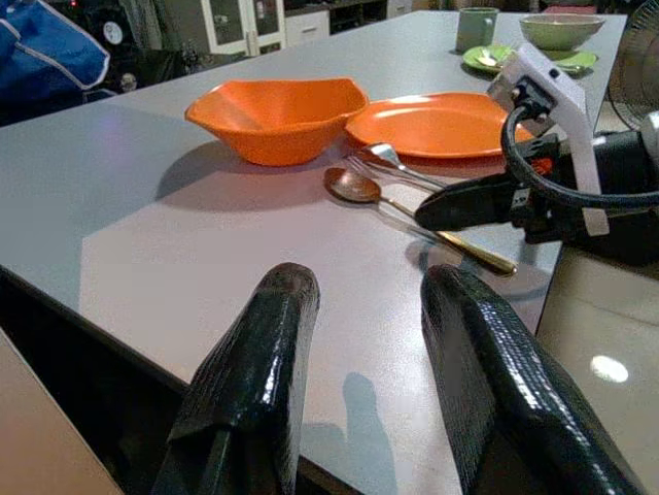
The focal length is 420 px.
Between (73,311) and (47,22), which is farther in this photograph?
(47,22)

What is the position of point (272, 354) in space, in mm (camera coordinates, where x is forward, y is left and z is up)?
(64, 10, -17)

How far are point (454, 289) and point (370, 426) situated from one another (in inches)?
5.19

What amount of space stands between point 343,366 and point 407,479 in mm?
63

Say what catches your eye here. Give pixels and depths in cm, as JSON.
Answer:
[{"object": "copper spoon", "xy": [355, 186], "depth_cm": 37.8}]

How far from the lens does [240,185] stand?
0.40m

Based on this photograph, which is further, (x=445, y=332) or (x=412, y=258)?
(x=412, y=258)

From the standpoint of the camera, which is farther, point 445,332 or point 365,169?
point 365,169

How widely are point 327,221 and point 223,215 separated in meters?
0.09

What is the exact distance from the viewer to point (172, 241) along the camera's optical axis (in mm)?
324

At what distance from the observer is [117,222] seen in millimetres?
351

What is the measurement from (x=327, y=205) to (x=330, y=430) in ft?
0.68

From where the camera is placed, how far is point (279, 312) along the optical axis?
0.238ft

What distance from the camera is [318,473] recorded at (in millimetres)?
179

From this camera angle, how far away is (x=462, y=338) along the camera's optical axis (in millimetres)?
73

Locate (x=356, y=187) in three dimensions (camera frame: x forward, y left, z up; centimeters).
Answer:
(37.6, -2.0, 5.3)

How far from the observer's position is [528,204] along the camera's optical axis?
229mm

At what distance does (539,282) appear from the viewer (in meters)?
0.27
